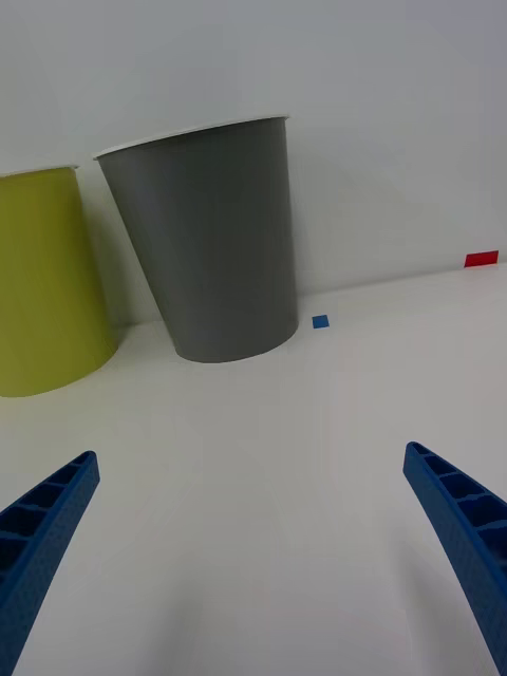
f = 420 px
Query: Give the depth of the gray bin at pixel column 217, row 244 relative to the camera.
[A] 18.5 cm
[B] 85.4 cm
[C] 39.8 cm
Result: C
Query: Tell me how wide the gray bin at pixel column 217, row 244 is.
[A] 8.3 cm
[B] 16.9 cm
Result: B
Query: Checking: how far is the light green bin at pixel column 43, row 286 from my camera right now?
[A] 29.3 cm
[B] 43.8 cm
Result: B
